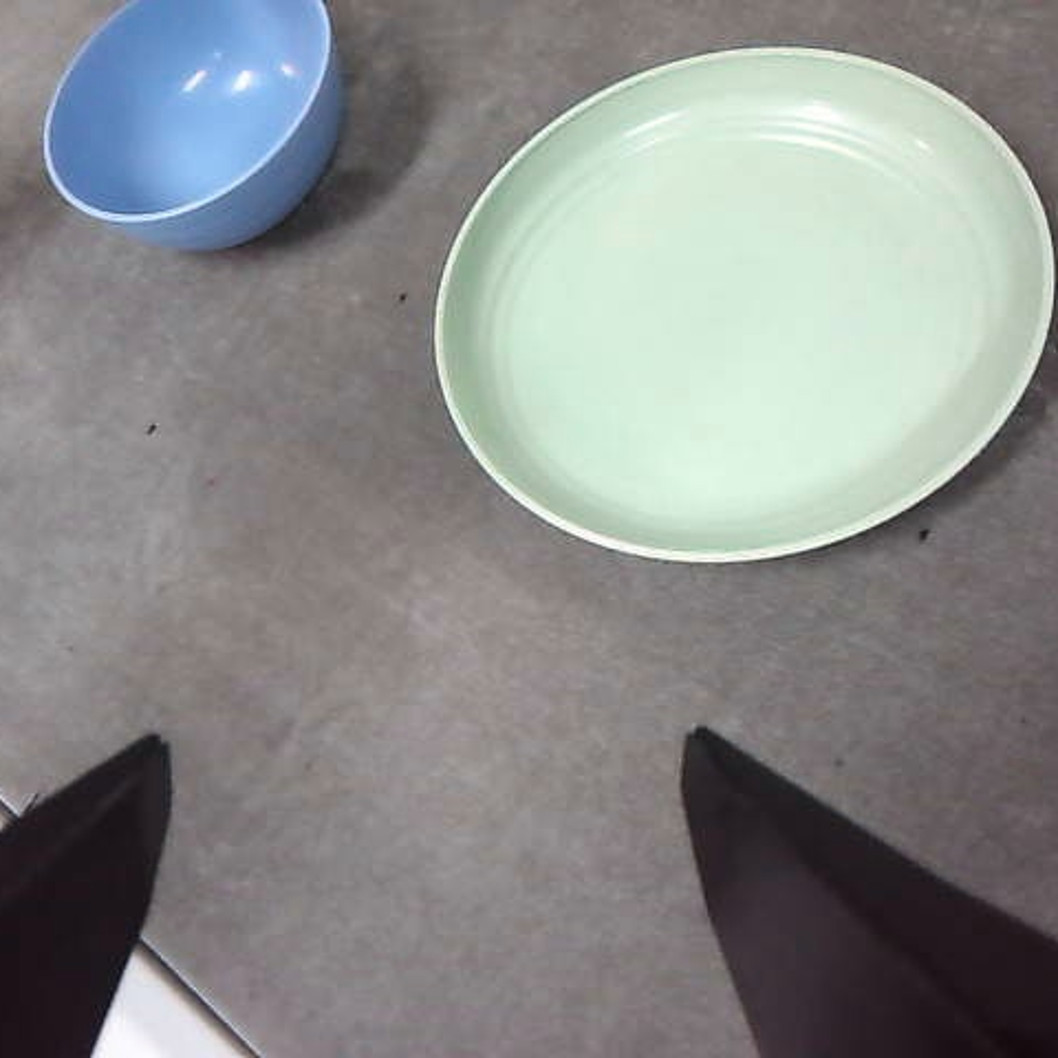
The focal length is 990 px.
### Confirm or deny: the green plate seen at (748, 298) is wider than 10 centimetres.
yep

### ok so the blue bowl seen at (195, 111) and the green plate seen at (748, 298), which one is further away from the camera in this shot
the blue bowl

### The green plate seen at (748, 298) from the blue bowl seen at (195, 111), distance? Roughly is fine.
28 centimetres

